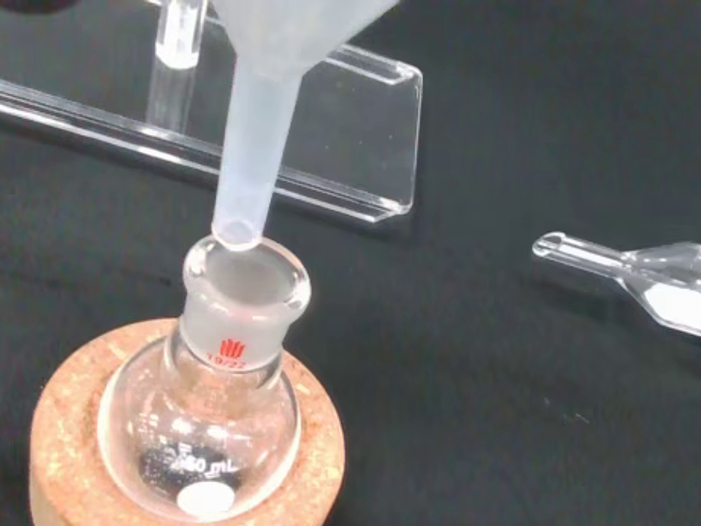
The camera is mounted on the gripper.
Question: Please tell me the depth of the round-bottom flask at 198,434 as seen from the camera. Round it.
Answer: about 22 cm

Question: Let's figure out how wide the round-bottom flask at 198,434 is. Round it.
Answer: about 4 cm

